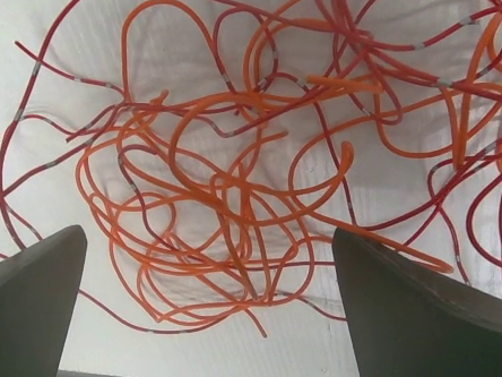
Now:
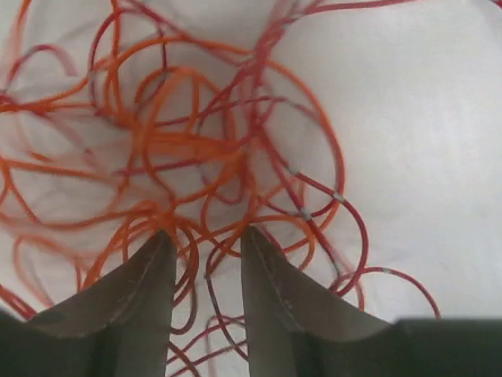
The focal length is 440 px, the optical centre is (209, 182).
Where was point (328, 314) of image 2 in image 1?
on the gripper
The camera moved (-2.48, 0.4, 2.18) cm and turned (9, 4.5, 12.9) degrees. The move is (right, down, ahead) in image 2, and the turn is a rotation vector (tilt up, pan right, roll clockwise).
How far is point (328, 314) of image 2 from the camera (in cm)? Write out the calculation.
Match in image 1: it moves with the camera, so can't triangulate
Estimated depth ≈ 7.5 cm
